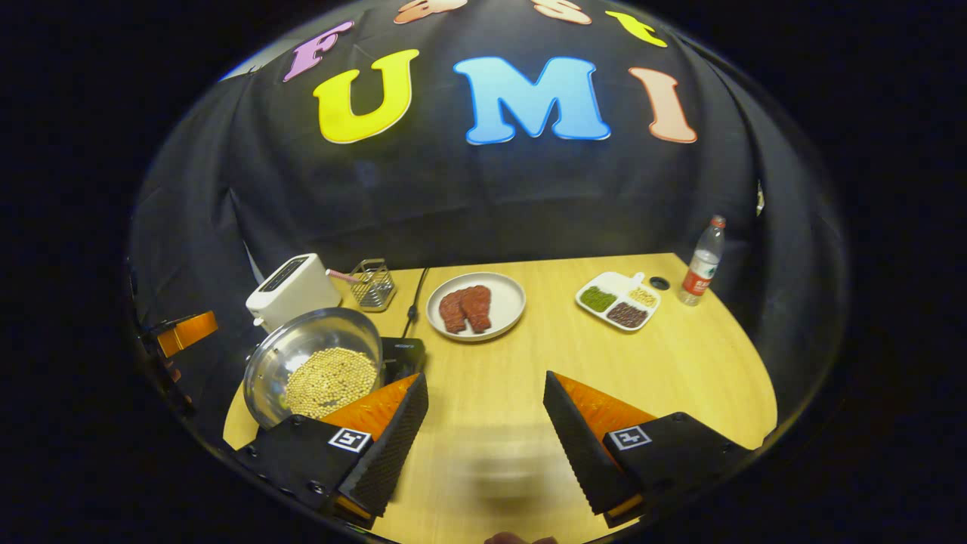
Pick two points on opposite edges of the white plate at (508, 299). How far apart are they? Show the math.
Physical size ~ 21.0 cm
Edge pixels: (426, 306), (523, 306)
Apparent size = 523 - 426 = 97 px
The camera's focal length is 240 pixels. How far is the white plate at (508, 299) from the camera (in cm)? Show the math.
Distance from the camera = focal length * physical size / apparent size = 240 * 21.0 / 97 = 52.0 cm
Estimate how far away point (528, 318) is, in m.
0.48
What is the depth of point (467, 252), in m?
0.69
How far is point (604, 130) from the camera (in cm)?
43.9
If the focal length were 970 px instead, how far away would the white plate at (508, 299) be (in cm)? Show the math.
Distance from the camera = focal length * physical size / apparent size = 970 * 21.0 / 97 = 210.0 cm
